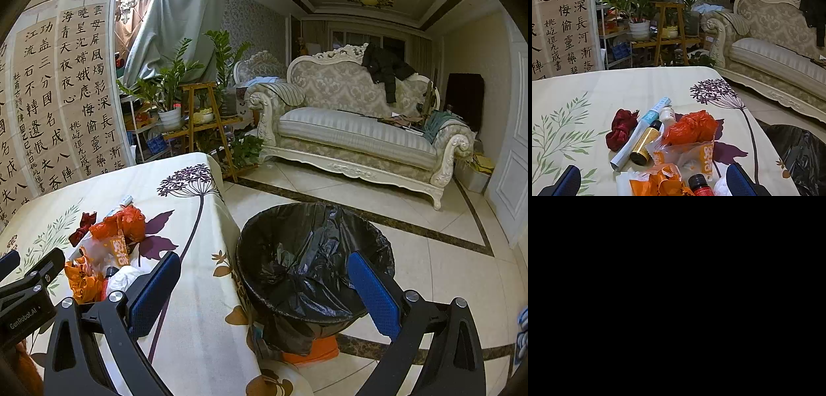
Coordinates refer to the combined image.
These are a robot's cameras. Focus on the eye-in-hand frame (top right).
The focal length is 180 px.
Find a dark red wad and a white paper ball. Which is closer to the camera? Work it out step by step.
Dark red wad: pixel (621, 130), depth ≈ 25.0 cm
White paper ball: pixel (724, 194), depth ≈ 15.4 cm
Compare the depths: 15.4 < 25.0
Closer to the camera: white paper ball
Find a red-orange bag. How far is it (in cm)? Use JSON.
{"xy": [691, 127], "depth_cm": 21.2}
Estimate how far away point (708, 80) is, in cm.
40.4
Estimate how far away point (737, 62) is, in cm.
144.4
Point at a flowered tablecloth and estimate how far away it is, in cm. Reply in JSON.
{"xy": [533, 108], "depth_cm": 34.2}
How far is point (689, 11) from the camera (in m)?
1.153
